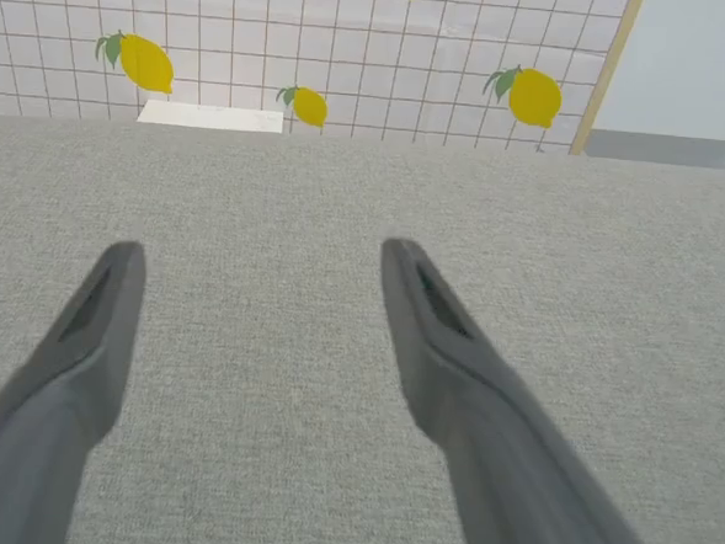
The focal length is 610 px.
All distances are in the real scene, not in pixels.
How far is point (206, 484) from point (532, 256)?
0.214 metres

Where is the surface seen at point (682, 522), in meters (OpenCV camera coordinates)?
(0.108, 0.086, 0.237)

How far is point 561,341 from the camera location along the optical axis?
0.970ft

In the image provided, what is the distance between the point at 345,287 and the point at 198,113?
68.7 cm

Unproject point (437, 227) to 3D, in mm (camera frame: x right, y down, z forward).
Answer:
(41, -26, 353)

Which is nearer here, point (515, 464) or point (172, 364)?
point (515, 464)

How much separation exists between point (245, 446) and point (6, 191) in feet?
0.743

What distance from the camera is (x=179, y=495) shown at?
20.7 cm

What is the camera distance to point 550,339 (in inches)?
11.64

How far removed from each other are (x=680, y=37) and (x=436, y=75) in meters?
0.481

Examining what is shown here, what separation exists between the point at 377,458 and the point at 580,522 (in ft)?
0.538

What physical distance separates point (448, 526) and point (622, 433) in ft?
0.280

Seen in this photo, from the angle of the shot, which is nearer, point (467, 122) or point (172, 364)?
point (172, 364)

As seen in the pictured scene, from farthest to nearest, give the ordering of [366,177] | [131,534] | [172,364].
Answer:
[366,177]
[172,364]
[131,534]

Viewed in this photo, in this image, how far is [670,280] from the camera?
34.8 centimetres

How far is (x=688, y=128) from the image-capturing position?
1.231 m

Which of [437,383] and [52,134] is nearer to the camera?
[437,383]

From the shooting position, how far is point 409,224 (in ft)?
1.151

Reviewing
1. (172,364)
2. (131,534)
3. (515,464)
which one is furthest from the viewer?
(172,364)

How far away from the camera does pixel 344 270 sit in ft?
1.016

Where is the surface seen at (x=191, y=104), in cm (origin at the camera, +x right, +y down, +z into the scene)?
(-27.0, -26.9, 91.0)

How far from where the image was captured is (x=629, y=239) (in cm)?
37.4

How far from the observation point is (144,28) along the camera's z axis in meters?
0.825
